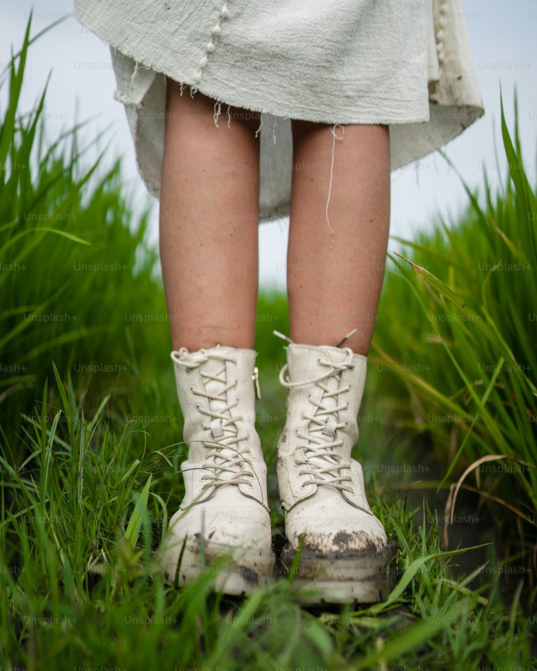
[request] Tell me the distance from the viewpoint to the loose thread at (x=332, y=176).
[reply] Approximately 37 inches.
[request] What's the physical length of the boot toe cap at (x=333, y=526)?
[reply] Approximately 4 inches.
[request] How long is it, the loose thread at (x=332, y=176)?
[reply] Approximately 5 inches.
